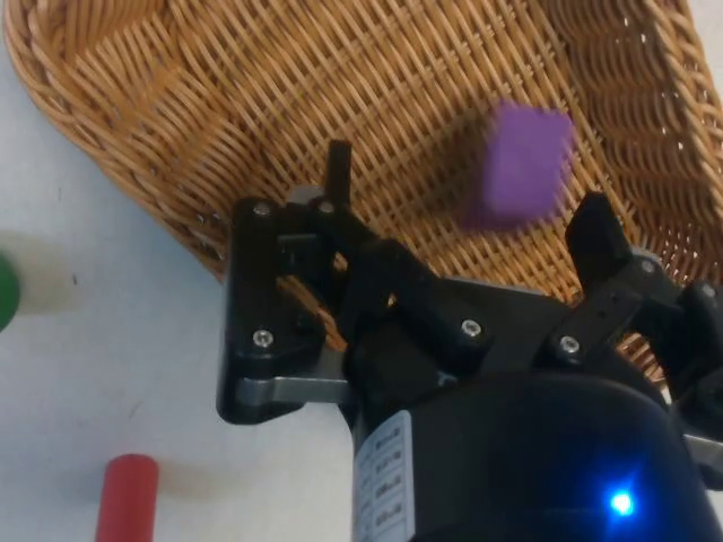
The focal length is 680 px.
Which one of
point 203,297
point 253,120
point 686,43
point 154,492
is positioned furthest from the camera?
point 154,492

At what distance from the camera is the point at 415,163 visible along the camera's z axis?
0.306m

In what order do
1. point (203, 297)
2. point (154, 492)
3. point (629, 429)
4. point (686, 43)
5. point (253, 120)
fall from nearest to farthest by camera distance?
point (629, 429) → point (686, 43) → point (253, 120) → point (203, 297) → point (154, 492)

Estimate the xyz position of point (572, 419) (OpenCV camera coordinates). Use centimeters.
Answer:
(3.4, 2.2, 11.3)

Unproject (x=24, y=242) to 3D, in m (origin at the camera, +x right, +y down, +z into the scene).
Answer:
(-0.146, -0.018, 0.299)

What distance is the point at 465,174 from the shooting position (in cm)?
31.4

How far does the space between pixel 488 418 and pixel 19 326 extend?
276 millimetres

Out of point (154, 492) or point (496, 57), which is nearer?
point (496, 57)

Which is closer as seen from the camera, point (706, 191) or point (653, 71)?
point (653, 71)

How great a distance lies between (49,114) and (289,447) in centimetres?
24.7

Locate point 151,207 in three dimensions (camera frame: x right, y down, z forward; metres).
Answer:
(-0.075, -0.027, 0.245)

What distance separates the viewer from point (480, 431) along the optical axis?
0.370 feet

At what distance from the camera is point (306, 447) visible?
410mm

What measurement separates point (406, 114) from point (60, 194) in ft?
0.489

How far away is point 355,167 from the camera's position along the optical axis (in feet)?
0.989

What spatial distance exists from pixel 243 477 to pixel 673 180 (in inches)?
11.22

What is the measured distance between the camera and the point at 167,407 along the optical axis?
370mm

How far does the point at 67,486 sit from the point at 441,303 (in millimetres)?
321

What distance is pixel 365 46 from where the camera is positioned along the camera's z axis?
27.1 cm

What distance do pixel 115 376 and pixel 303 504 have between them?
15.6 cm

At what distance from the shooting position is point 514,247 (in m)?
0.343

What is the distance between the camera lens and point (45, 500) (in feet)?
1.275
